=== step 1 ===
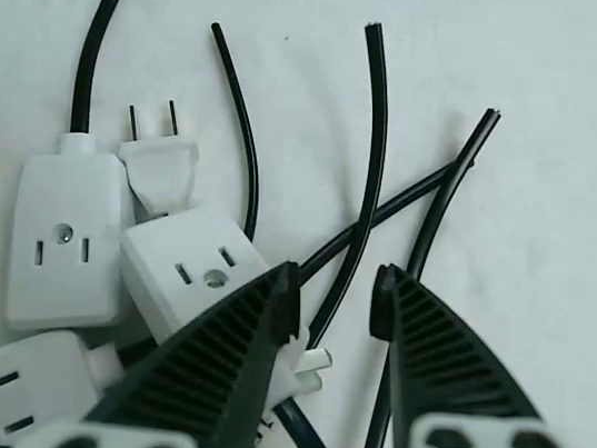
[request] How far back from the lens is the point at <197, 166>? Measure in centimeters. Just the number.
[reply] 16.8
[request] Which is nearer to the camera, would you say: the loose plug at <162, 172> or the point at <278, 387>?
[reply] point at <278, 387>
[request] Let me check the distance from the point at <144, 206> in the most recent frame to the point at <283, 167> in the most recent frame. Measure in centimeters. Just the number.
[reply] 4.6
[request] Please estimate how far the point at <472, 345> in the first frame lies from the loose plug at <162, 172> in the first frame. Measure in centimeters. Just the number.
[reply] 10.2
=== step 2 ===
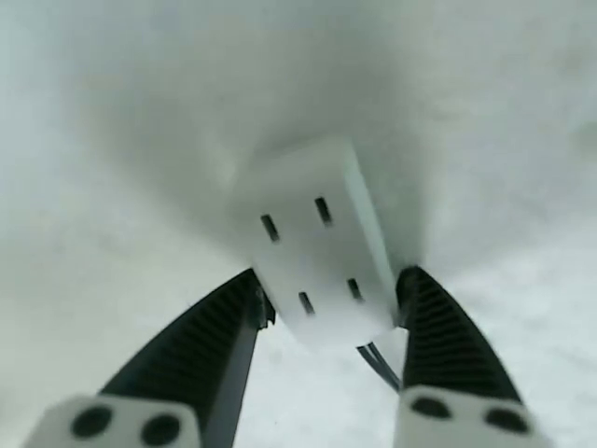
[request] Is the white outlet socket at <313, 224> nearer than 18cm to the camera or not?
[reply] Yes
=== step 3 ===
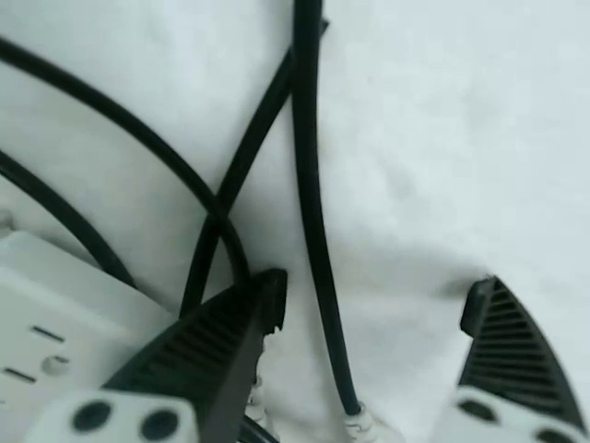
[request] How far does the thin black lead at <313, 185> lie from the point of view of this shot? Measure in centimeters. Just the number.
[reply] 10.0
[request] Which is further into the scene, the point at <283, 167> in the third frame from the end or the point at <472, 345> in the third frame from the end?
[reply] point at <283, 167> in the third frame from the end
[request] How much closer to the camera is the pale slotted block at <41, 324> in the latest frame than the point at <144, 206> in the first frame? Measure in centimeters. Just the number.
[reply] 5.9
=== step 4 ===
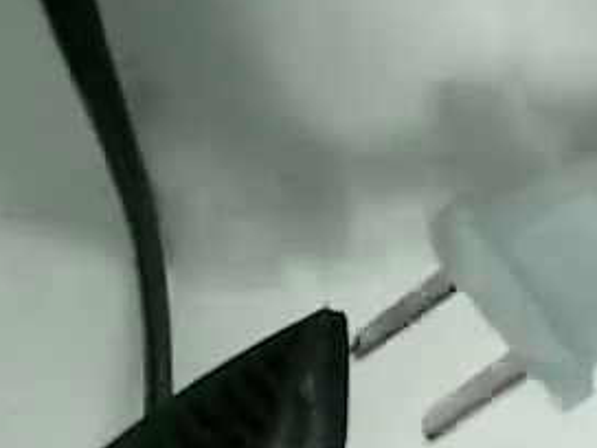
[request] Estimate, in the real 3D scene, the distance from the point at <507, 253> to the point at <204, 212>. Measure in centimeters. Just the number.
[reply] 3.7
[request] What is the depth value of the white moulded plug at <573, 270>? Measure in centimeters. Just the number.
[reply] 10.3
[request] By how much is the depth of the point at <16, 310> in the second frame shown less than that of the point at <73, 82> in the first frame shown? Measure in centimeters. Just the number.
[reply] 3.5
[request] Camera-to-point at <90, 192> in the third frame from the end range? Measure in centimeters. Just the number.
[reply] 11.3
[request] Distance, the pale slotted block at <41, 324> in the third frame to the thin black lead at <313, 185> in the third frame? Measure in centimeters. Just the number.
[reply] 7.2
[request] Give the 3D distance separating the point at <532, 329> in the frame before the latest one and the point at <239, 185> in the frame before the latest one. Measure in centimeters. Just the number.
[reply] 7.6
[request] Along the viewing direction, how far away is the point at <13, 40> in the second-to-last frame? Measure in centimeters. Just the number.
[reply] 8.3
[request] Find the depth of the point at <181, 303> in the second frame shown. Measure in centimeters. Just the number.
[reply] 13.1
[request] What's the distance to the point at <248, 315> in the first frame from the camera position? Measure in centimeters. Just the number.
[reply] 11.6
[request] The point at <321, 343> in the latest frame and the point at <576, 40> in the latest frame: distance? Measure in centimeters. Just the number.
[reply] 4.9
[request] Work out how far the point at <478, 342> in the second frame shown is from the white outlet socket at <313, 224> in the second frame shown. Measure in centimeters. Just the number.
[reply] 4.5
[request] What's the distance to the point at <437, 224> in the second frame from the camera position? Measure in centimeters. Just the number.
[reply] 10.5
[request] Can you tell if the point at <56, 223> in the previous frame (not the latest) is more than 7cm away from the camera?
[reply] Yes
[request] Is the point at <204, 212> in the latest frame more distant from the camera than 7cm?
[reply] Yes
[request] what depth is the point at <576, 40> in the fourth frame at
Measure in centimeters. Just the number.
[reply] 9.3
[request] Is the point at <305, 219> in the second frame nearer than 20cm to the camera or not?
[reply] Yes
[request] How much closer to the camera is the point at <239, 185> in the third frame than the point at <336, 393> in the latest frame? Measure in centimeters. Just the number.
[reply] 2.2
